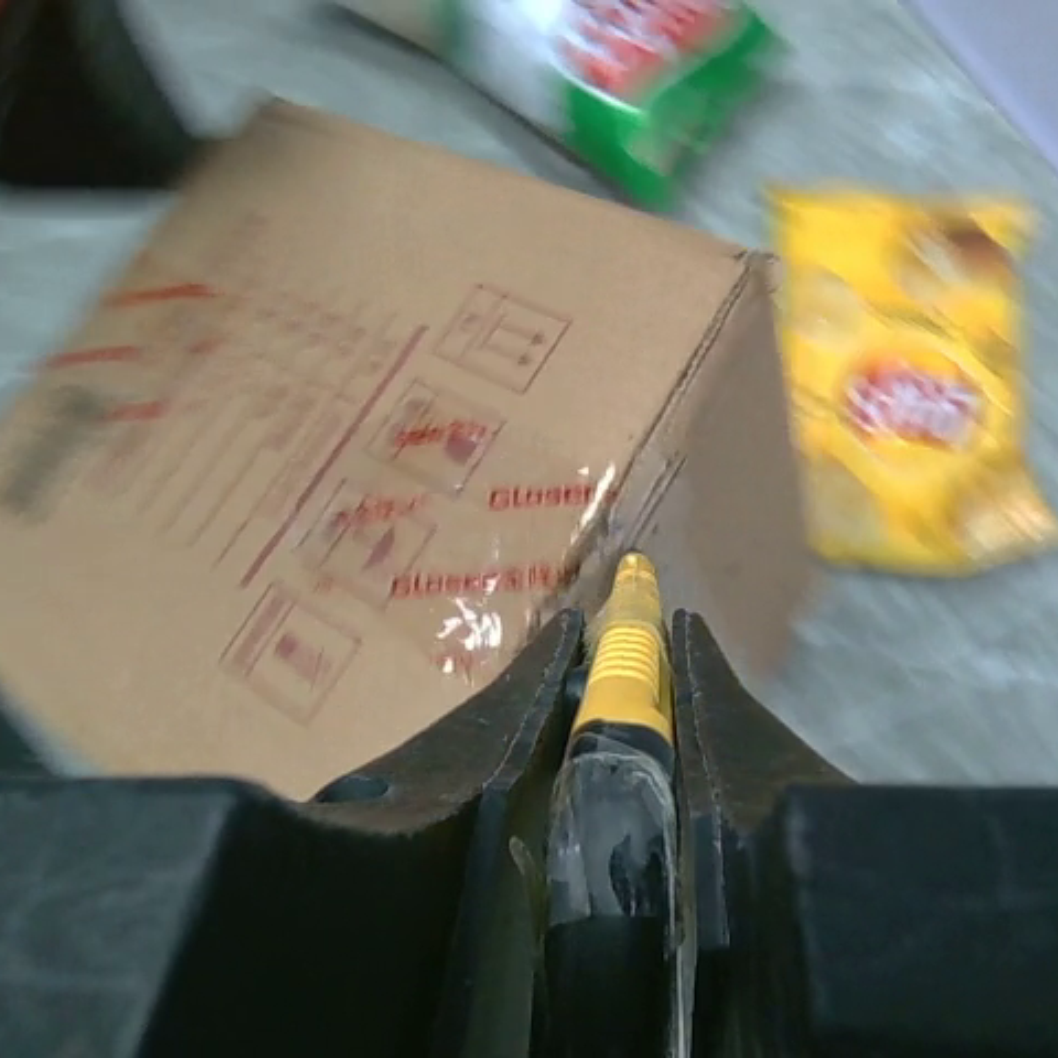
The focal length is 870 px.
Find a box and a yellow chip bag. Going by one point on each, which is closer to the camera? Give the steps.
Box: at (364, 424), depth ≈ 21.0 cm
Yellow chip bag: at (898, 296), depth ≈ 52.9 cm
Depths: 21.0 < 52.9
Closer to the camera: box
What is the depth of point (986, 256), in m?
0.546
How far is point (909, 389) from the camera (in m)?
0.517
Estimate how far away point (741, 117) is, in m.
0.567
